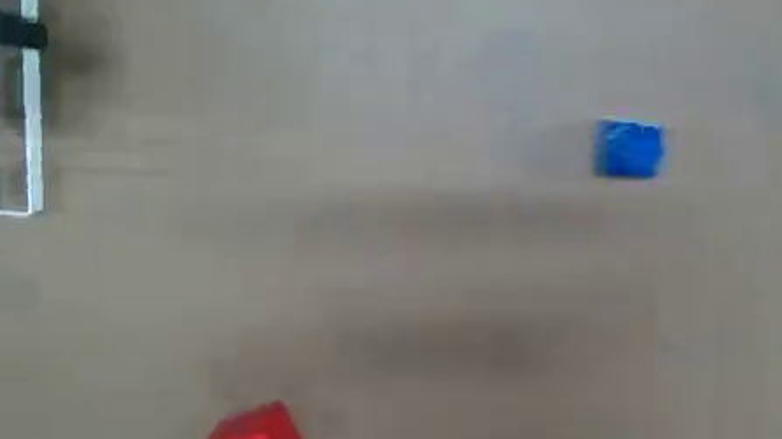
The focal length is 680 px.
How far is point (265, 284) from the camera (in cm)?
45.0
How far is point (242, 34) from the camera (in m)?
0.413
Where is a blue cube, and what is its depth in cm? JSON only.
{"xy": [627, 146], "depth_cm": 39.3}
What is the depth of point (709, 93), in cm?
43.0
